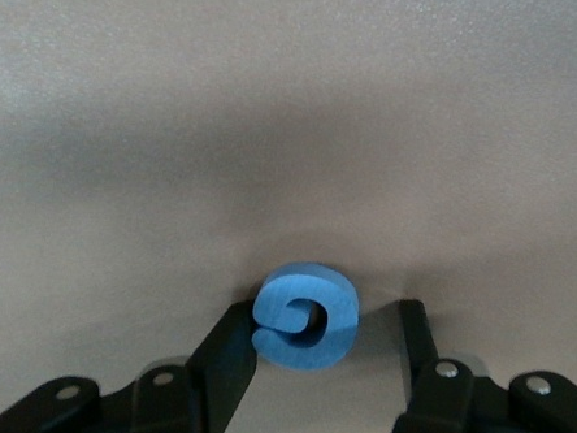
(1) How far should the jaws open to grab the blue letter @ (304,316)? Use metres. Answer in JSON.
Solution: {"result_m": 0.031}
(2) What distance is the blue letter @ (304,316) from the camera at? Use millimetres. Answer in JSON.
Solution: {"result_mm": 146}
